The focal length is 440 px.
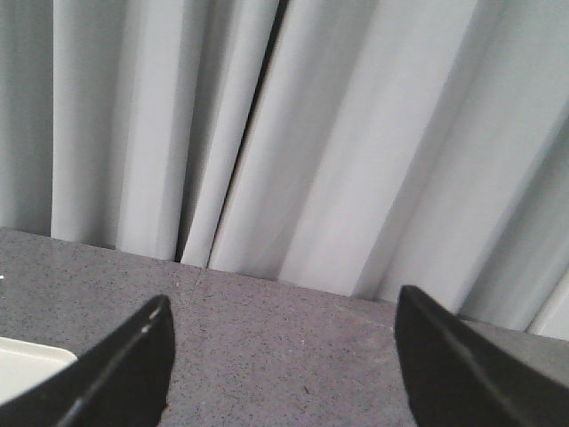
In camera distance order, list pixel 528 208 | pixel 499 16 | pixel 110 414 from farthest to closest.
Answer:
1. pixel 528 208
2. pixel 499 16
3. pixel 110 414

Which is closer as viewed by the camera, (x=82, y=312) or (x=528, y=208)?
(x=82, y=312)

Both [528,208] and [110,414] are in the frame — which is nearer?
[110,414]

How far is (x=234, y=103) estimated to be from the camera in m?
0.56

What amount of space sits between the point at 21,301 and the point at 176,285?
0.622ft

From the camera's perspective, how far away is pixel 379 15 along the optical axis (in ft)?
1.76

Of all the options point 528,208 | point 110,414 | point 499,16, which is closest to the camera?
point 110,414

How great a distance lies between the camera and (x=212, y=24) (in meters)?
0.54

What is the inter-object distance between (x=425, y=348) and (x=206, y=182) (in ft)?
1.77

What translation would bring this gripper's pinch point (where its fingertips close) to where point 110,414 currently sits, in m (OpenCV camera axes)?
(-0.032, 0.004, -0.042)

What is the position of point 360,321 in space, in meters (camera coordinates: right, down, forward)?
(0.117, 0.176, 0.654)

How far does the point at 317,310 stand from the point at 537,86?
421mm

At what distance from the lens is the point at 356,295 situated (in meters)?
0.71

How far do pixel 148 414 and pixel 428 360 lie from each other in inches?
2.36

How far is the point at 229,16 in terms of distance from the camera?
527mm

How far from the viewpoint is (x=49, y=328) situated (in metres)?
0.52

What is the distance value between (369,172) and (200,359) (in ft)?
1.08

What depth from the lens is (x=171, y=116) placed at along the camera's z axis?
0.56 metres

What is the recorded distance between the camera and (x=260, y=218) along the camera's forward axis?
65.1 centimetres

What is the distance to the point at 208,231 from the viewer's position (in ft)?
2.14

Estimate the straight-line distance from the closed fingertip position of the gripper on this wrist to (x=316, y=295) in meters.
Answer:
0.58

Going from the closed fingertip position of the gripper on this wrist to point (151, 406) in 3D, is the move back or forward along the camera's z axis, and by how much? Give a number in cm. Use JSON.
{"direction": "back", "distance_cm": 2.3}

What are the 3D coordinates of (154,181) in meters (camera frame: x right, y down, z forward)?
(-0.178, -0.030, 0.613)

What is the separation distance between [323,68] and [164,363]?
20.18 inches

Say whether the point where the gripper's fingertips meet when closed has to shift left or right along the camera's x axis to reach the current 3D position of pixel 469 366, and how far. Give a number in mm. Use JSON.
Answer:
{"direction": "right", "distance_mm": 29}

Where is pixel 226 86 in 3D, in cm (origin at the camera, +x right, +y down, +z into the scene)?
(-7.0, -14.6, 55.0)

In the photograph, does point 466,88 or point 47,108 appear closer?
point 466,88
